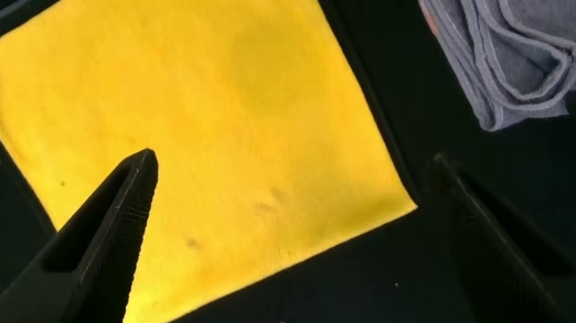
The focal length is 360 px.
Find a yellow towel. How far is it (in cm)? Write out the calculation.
Location: (210, 81)
Endpoints: (39, 198), (342, 56)
Apparent size = sqrt((342 - 39)^2 + (198 - 56)^2) = 335 px
Real size ≈ 27.6 cm
Distance = focal length * real size / apparent size = 360 * 27.6 / 335 = 29.7 cm
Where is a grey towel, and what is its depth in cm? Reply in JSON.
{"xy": [529, 47], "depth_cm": 25.7}
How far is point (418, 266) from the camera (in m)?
0.29
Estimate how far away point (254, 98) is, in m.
0.28
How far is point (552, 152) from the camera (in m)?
0.28
